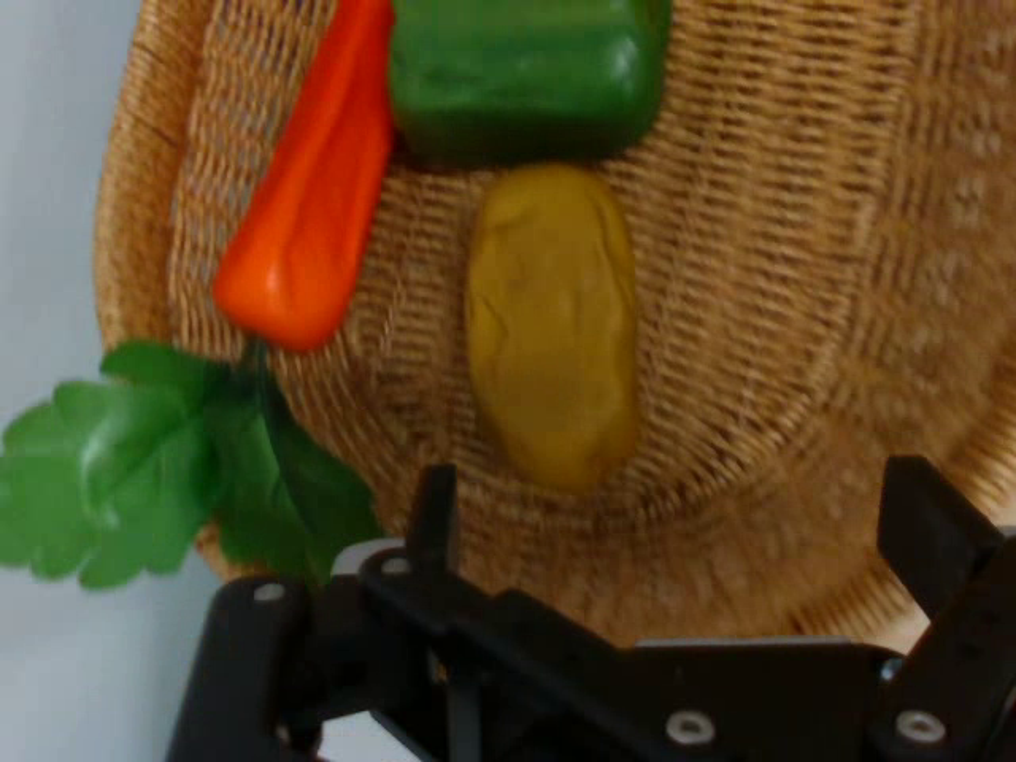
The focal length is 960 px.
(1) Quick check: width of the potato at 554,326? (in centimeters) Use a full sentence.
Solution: Edge to edge, the potato at 554,326 spans 4.7 cm.
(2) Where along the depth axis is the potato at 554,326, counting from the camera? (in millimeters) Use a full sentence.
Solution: From the lens, the potato at 554,326 is about 261 mm away.
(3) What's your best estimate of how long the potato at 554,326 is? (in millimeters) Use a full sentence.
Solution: The actual length of the potato at 554,326 is close to 91 mm.
